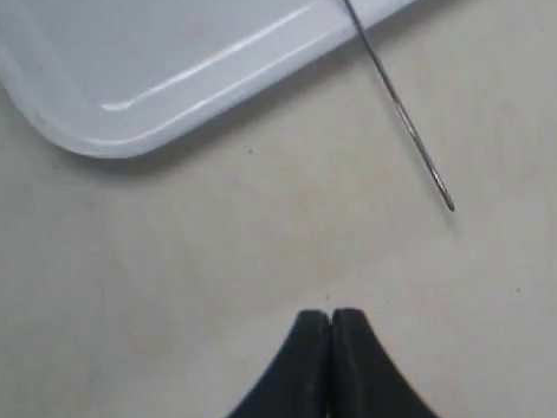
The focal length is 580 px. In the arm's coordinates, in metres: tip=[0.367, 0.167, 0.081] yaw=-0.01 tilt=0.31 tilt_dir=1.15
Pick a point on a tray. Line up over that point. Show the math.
Tray: pixel (121, 40)
Where the gripper would land: (294, 263)
Offset right in the picture: about -0.061 m
Offset up in the picture: about 0.078 m
Picture right, in the arm's axes = (cos(yaw), sin(yaw)) = (cos(-0.01), sin(-0.01)) = (1.000, -0.010)
Picture up, in the arm's axes = (-sin(yaw), cos(yaw)) = (0.010, 1.000)
Move = offset right * picture right + offset up * picture up = -0.061 * (1.000, -0.010) + 0.078 * (0.010, 1.000) = (-0.060, 0.079) m
New position = tip + move = (0.367, 0.167) + (-0.060, 0.079) = (0.307, 0.246) m
Distance to move = sqrt((-0.060)^2 + 0.079^2) = 0.099 m
Lined up before the move (within 0.02 m)? 0.099 >= 0.02, so no
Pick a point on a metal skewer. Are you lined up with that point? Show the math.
Metal skewer: pixel (426, 156)
Where the gripper would land: (294, 263)
Offset right in the picture: about 0.051 m
Offset up in the picture: about 0.041 m
Picture right, in the arm's axes = (cos(yaw), sin(yaw)) = (cos(-0.01), sin(-0.01)) = (1.000, -0.010)
Picture up, in the arm's axes = (-sin(yaw), cos(yaw)) = (0.010, 1.000)
Move = offset right * picture right + offset up * picture up = 0.051 * (1.000, -0.010) + 0.041 * (0.010, 1.000) = (0.051, 0.040) m
New position = tip + move = (0.367, 0.167) + (0.051, 0.040) = (0.418, 0.207) m
Distance to move = sqrt(0.051^2 + 0.040^2) = 0.065 m
Lined up (within 0.02 m)? 0.065 >= 0.02, so no
